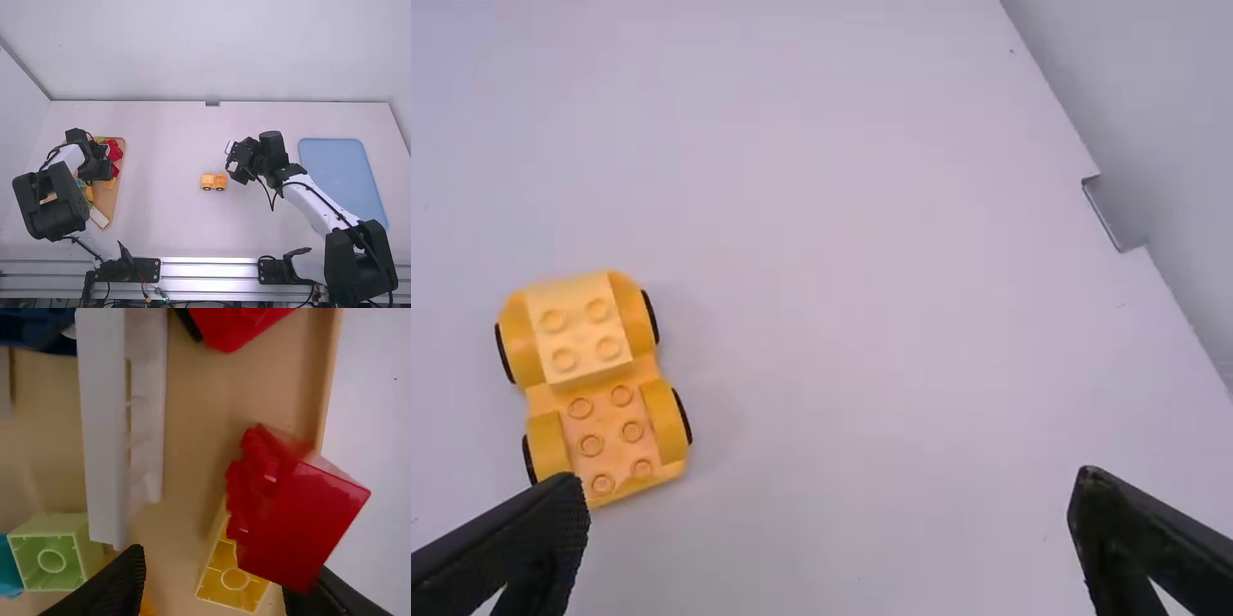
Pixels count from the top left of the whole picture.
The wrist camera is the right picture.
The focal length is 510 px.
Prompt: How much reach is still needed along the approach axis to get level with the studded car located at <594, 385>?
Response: 3.9 inches.

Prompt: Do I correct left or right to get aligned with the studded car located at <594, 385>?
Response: Left.

